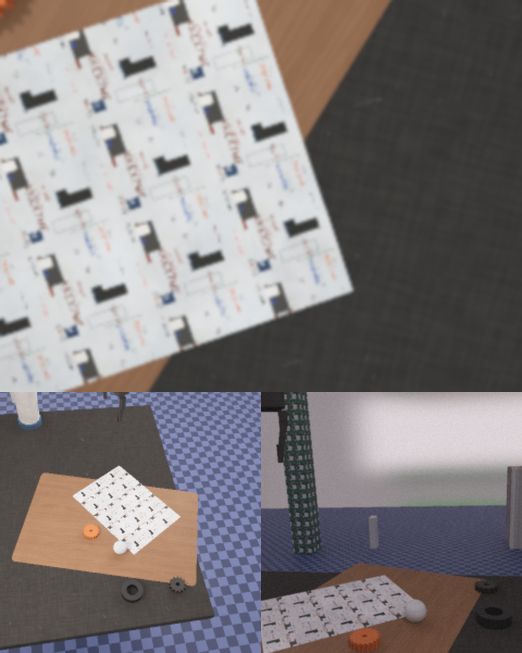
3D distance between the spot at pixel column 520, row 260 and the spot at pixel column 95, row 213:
27.5 cm
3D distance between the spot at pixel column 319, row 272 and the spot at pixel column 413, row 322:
7.0 cm
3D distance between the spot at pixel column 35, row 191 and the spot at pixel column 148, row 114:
8.5 cm
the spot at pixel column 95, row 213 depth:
41.2 cm
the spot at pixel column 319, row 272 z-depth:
41.6 cm
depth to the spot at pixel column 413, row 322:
42.0 cm
